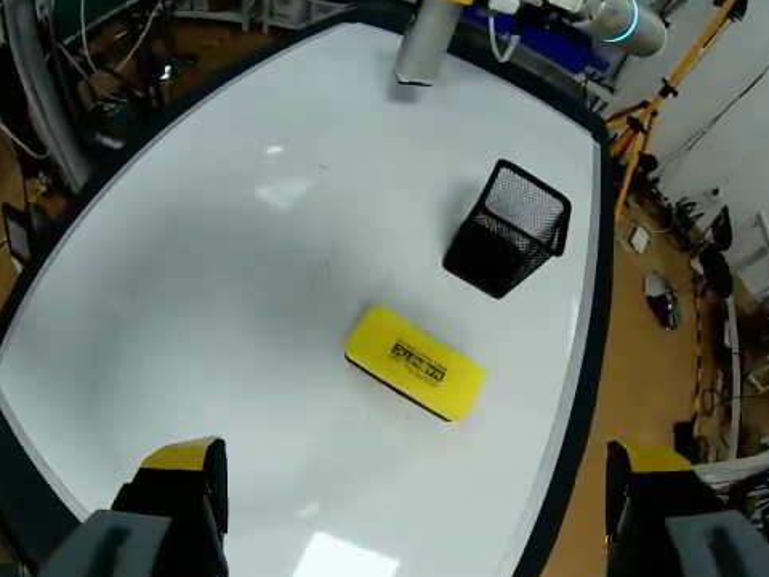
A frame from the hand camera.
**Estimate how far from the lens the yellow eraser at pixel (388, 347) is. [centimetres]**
25.7 cm.

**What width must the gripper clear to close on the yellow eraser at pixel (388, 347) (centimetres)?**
5.1 cm.

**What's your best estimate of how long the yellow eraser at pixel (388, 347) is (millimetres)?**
111 mm.

